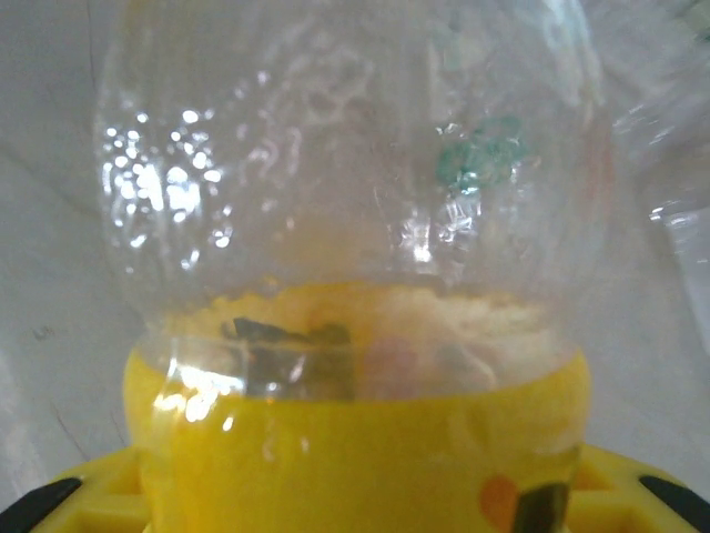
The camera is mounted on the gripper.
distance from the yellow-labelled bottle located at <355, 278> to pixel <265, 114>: 95 mm.
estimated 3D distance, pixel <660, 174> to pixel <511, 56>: 115 mm.
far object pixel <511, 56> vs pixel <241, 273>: Pixel <511, 56>.
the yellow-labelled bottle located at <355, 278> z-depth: 212 mm.
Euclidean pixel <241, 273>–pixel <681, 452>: 248 mm.
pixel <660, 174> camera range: 260 mm.
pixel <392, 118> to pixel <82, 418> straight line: 199 mm.
